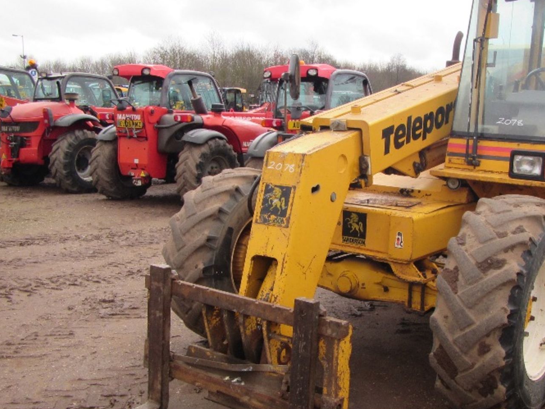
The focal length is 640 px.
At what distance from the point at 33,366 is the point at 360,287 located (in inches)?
92.1

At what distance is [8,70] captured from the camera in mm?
15397

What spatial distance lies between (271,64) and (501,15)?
36.2 metres

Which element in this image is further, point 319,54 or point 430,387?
point 319,54

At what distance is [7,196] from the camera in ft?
41.7

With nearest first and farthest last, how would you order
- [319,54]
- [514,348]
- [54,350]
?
[514,348], [54,350], [319,54]

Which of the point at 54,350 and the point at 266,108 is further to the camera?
the point at 266,108

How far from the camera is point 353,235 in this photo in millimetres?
4010

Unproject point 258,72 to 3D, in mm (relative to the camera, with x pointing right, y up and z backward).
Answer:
(-795, 7883, -38954)

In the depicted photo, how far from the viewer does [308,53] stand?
138ft

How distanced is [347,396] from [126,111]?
860 centimetres

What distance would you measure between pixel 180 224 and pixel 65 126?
927 cm

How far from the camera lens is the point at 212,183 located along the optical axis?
4411mm

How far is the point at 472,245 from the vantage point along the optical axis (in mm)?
3289

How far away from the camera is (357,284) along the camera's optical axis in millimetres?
4069

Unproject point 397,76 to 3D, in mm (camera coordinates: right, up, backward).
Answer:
(5679, 5819, -29037)

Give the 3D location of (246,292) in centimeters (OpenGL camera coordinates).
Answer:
(-13, -46, -339)

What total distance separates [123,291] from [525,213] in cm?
419

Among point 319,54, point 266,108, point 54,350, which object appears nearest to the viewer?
point 54,350

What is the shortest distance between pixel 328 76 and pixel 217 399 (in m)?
9.44

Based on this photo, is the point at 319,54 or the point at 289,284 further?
the point at 319,54

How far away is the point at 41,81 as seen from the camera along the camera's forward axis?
14.2 m

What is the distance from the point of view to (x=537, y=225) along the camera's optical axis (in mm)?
3384
